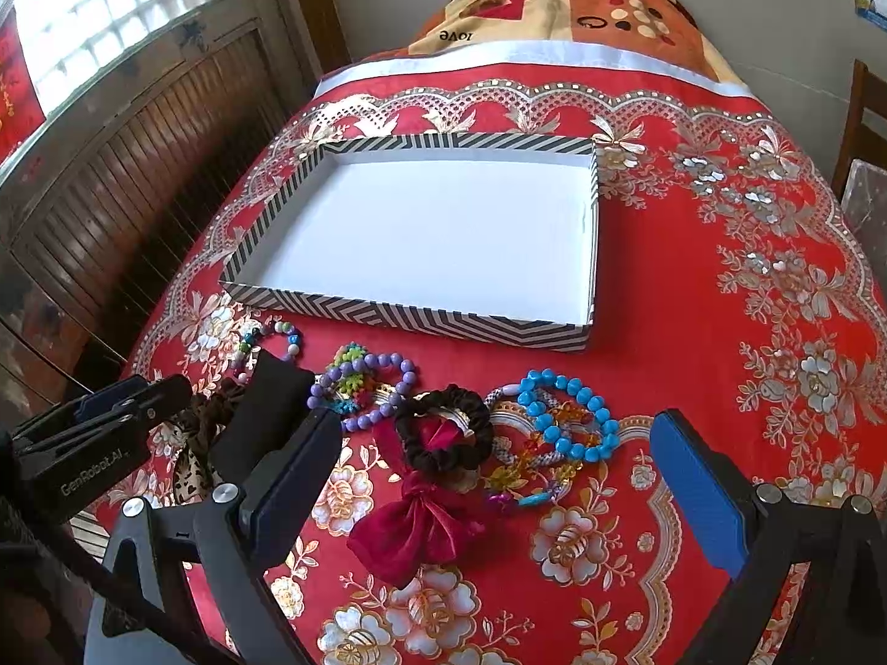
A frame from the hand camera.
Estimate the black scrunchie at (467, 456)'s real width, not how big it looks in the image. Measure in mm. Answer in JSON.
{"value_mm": 54}
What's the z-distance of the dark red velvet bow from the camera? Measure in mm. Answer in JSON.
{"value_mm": 184}
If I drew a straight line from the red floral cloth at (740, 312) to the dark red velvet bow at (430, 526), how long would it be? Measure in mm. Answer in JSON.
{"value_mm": 275}
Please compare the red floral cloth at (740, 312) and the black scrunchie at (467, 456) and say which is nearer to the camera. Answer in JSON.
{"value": "black scrunchie"}
